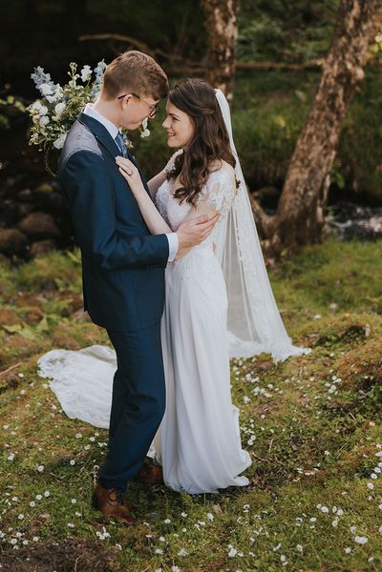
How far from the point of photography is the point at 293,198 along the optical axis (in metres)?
8.19

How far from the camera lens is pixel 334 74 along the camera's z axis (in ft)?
25.8

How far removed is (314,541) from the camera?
3445mm

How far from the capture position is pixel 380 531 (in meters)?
3.38

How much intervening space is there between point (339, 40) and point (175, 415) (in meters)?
5.43

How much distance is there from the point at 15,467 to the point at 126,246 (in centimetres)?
191

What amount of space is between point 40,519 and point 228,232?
87.6 inches

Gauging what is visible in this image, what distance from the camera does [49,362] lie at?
566 cm

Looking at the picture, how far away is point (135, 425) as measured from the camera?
367cm

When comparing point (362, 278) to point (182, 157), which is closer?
point (182, 157)

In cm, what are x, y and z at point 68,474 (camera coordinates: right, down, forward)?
(-78, 119, 429)

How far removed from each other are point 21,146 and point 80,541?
9153 millimetres

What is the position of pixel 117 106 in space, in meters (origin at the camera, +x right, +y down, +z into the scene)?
(-0.36, -0.89, 3.36)

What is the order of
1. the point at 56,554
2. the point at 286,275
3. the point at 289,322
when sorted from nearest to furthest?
1. the point at 56,554
2. the point at 289,322
3. the point at 286,275

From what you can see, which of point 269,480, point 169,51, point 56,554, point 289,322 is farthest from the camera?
point 169,51

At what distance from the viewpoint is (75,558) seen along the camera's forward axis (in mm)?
3459

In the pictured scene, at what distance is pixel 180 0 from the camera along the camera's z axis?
16.1m

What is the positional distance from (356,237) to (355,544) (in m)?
6.46

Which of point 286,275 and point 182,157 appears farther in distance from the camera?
point 286,275

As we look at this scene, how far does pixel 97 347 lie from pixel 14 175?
607 centimetres

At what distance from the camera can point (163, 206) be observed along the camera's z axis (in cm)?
391

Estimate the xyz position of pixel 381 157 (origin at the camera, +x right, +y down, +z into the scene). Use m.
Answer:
(2.92, -1.97, 10.38)

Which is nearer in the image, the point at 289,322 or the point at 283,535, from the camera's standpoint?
the point at 283,535
